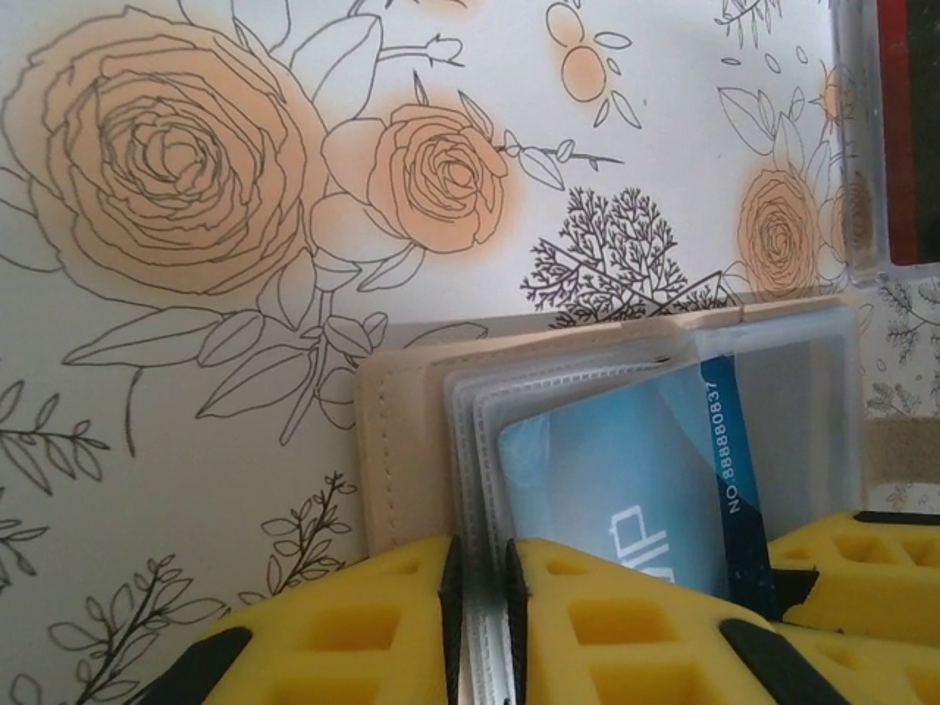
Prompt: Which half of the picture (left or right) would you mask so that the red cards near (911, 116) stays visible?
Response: left

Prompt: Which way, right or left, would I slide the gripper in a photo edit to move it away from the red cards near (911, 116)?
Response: left

